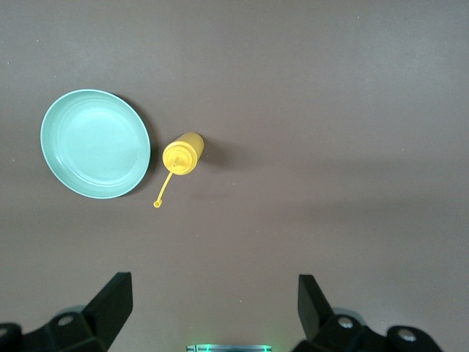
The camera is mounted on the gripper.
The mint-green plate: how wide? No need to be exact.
About 199 millimeters, judging by the image.
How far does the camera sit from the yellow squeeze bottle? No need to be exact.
Approximately 379 millimeters.
